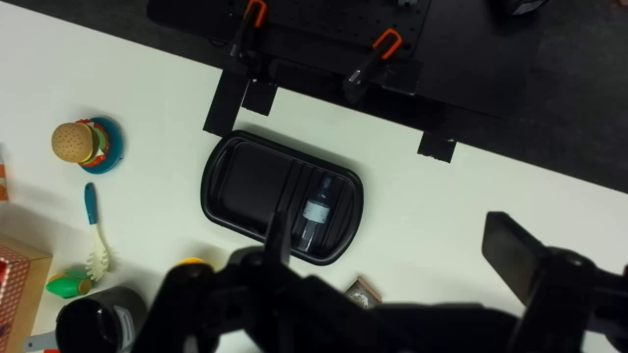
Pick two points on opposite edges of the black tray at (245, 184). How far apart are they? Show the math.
Physical size ≈ 25.8 cm
Opposite edges: (204, 168), (358, 227)
Apparent size = √((358 - 204)² + (227 - 168)²) = 165 px
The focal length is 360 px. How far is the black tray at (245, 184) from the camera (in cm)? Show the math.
Distance = focal length × physical size / apparent size = 360 × 25.8 / 165 = 56.3 cm
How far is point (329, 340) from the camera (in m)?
0.080
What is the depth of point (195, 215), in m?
0.606
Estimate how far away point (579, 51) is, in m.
1.216
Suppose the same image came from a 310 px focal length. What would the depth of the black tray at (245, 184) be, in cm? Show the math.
Distance = focal length × physical size / apparent size = 310 × 25.8 / 165 = 48.5 cm
